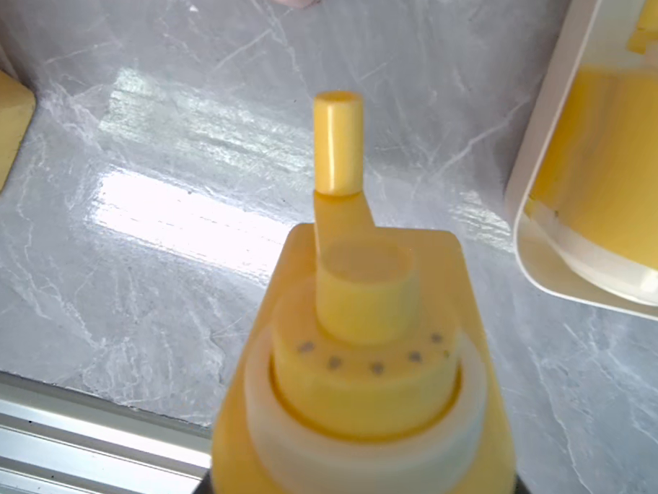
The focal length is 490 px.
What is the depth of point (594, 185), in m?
0.15
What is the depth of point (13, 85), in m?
0.21
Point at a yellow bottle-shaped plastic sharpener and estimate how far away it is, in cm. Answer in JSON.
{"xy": [362, 451], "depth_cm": 6.1}
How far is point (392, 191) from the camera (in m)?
0.23
